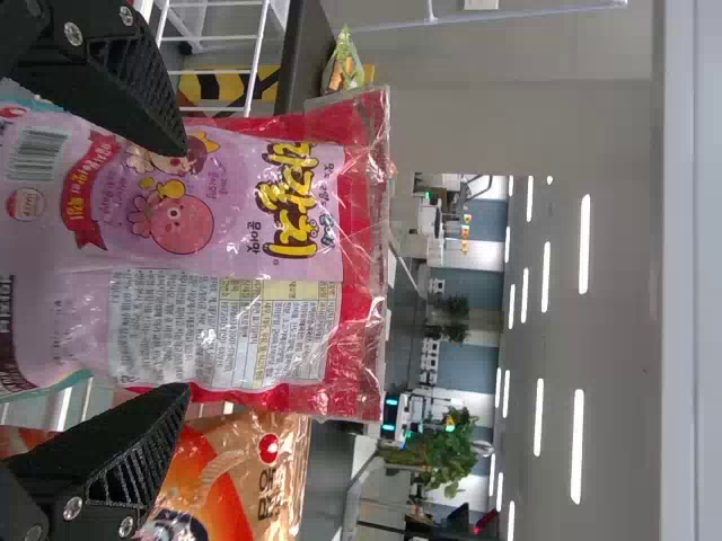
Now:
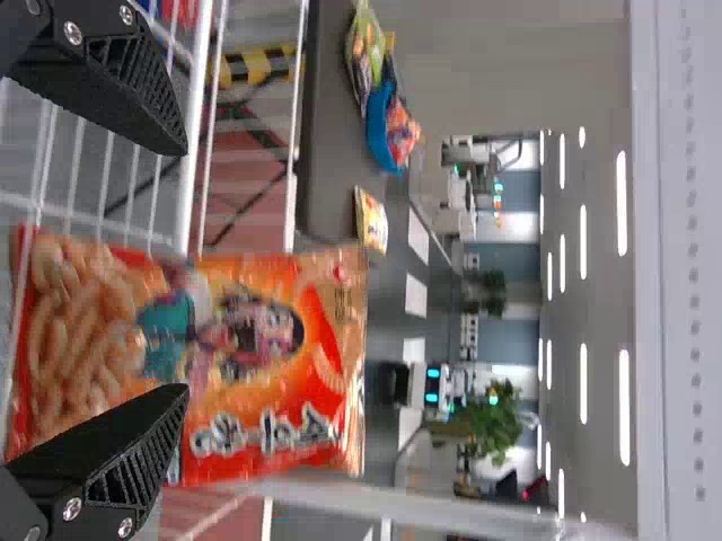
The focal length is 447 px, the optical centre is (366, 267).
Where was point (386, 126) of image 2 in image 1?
hidden
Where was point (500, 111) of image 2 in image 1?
[475, 152]
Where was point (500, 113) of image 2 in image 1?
[475, 154]
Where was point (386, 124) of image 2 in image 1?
hidden
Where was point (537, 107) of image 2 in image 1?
[512, 152]
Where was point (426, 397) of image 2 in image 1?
[383, 426]
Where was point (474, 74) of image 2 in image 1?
[452, 115]
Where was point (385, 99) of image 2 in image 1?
hidden
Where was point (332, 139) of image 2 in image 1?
hidden
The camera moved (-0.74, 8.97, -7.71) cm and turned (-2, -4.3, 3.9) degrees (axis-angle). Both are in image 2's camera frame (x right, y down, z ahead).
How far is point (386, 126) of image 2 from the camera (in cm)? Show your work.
Match in image 1: hidden, so can't triangulate
Estimated depth ≈ 151.0 cm
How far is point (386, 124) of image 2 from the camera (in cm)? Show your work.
Match in image 1: hidden, so can't triangulate
Estimated depth ≈ 150.9 cm
